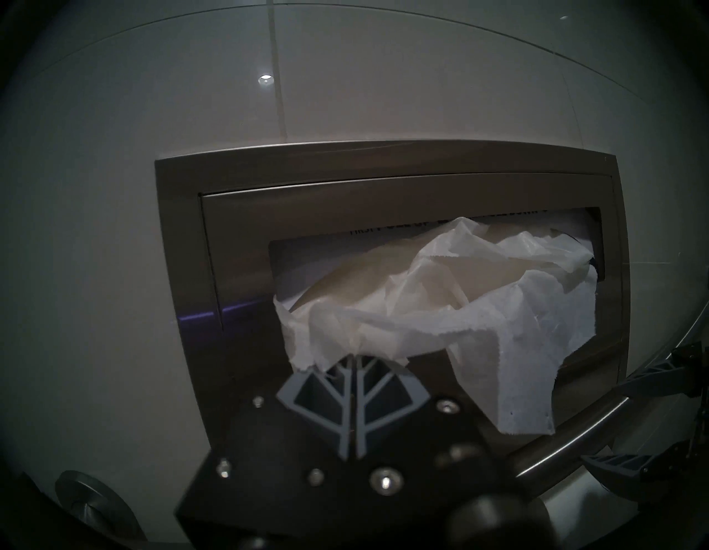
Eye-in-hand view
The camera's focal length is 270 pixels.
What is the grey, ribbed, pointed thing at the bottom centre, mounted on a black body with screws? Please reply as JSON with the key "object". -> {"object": "robot gripper fingers"}
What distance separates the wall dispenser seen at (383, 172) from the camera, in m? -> 0.178 m
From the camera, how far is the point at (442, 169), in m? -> 0.189 m
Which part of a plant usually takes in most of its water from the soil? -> The roots
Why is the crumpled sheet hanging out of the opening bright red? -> It isn't red; the crumpled sheet is white.
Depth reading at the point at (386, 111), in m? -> 0.184 m
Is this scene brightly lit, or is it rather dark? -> It is rather dark, especially towards the corners of the picture.
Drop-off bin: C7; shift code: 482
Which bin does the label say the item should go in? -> Bin C7
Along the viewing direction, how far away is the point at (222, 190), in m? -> 0.154 m
